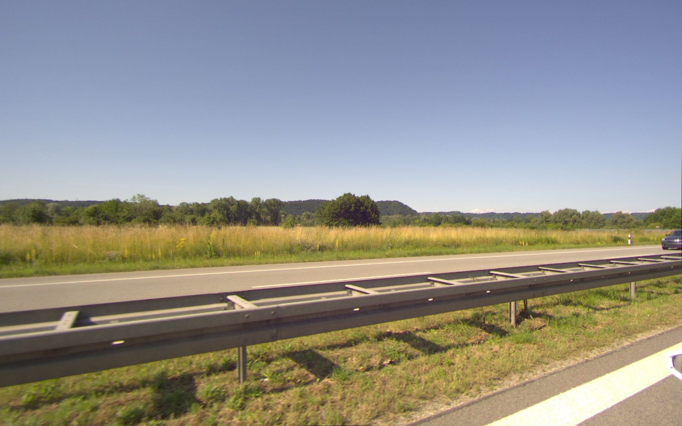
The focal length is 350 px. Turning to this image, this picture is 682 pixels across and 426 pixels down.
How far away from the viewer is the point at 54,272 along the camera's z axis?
36.7 ft

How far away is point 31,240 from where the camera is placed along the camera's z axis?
15.5 metres

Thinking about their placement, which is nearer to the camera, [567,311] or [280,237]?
[567,311]

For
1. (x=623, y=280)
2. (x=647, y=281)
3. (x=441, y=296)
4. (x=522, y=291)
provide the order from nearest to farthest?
(x=441, y=296), (x=522, y=291), (x=623, y=280), (x=647, y=281)

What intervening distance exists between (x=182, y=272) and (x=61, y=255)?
8.27 meters

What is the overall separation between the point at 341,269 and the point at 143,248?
35.3 feet

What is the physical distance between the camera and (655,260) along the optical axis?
7102mm

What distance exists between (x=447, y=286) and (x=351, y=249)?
17.9 m

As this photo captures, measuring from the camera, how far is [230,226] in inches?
804

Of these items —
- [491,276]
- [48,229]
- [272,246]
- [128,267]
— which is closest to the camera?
[491,276]

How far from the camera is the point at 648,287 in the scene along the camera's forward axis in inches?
299

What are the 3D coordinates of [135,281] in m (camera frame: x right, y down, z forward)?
(-5.28, 1.61, 8.89)

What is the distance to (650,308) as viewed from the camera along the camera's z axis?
19.1 feet

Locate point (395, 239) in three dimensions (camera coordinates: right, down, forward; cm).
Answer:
(366, 167, 2486)

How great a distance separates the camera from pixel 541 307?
5.67 m

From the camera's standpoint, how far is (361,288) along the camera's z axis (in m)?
3.75

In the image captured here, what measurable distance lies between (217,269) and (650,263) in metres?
11.3

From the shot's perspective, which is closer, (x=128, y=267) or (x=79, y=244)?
(x=128, y=267)

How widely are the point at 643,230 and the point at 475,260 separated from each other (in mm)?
48734

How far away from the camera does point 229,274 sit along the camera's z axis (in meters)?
10.1

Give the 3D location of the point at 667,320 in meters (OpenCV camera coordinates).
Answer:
(4.79, 1.49, 5.16)

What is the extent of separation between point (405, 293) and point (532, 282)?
2447 millimetres

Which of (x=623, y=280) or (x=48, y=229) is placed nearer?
(x=623, y=280)
